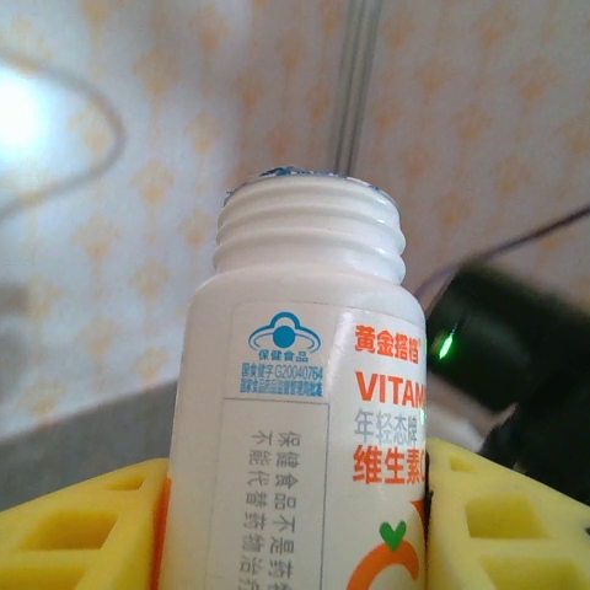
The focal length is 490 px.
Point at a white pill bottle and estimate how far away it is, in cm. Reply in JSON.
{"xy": [295, 486], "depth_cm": 6.0}
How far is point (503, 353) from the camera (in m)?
0.236
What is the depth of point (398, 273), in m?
0.086
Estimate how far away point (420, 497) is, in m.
0.072
